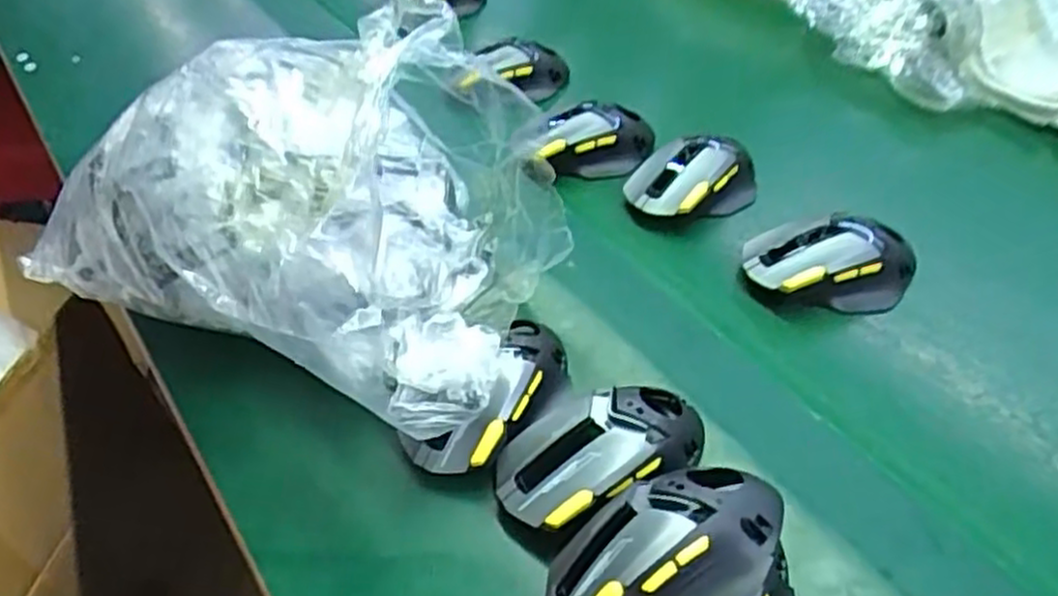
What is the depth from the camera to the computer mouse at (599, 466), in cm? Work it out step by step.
Edges: (496, 497), (692, 406)
Real span parallel to the image plane ≈ 11.7 cm
Apparent span = √((692 − 496)² + (497 − 406)²) = 216 px
Focal length ≈ 770 px
Depth = focal length × real span ÷ apparent span = 770 × 11.7 ÷ 216 = 41.7 cm
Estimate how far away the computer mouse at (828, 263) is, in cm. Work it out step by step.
Edges: (741, 251), (914, 272)
Real span parallel to the image plane ≈ 11.4 cm
Apparent span = √((914 − 741)² + (272 − 251)²) = 174 px
Depth = focal length × real span ÷ apparent span = 770 × 11.4 ÷ 174 = 50.4 cm
